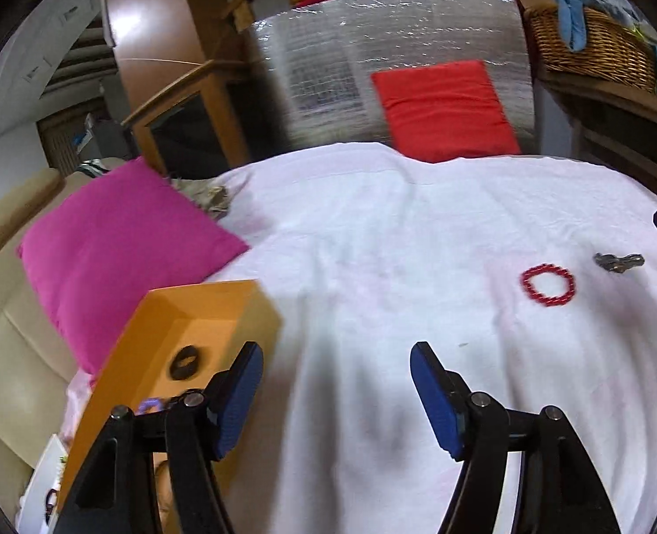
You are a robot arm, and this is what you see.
[request] depth from camera for the silver padded panel at pixel <335, 62>
Answer in mm.
[reply] 738
[request] how far between the white sheet at pixel <378, 238> and the silver padded panel at pixel <335, 62>
Answer in mm.
[reply] 762
[request] The pink cushion at pixel <123, 247> and point <158, 370>: which one is nearer to the camera?
[reply] point <158, 370>
[request] Which has more distance from the camera: the white sheet at pixel <378, 238> or the red cushion at pixel <444, 111>?
[reply] red cushion
